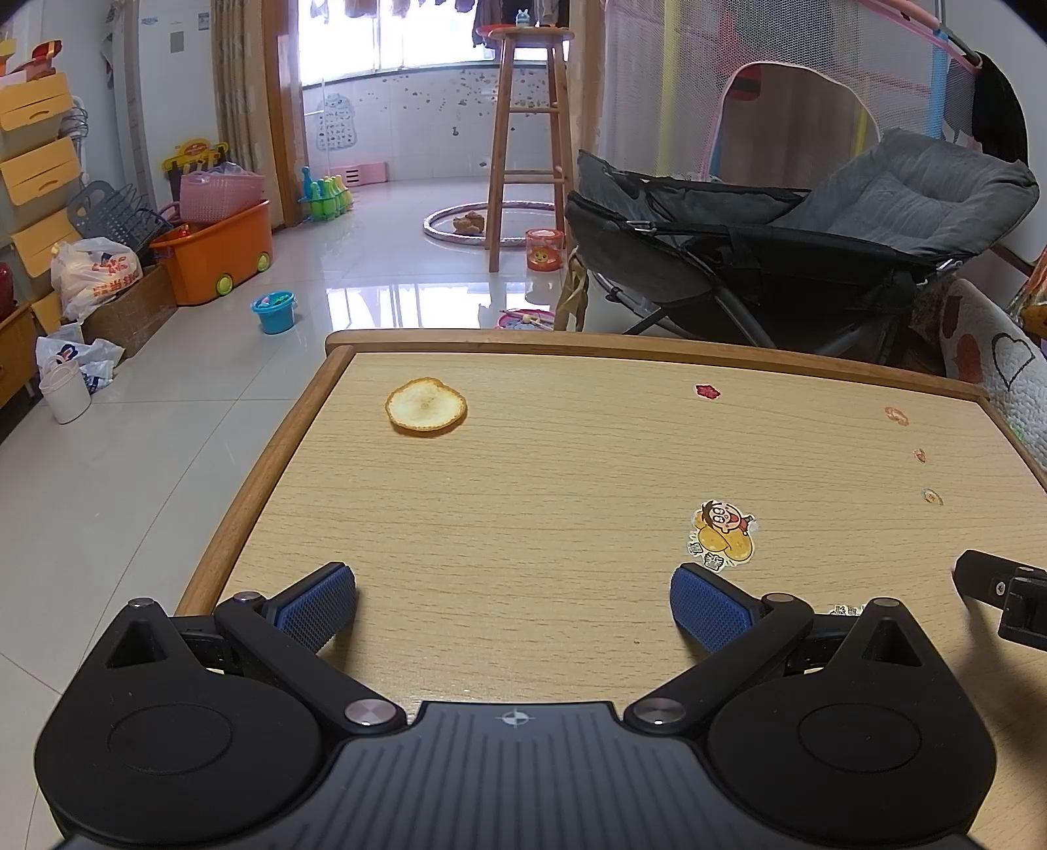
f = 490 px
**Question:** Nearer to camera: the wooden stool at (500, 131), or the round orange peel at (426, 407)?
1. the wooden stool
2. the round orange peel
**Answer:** 2.

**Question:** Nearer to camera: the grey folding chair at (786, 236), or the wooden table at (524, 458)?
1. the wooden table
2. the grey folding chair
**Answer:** 1.

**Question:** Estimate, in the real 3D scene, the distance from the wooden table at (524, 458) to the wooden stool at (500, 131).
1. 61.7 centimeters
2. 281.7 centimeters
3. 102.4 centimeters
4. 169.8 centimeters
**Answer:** 4.

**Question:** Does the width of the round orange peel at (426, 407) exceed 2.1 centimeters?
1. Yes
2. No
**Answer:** 1.

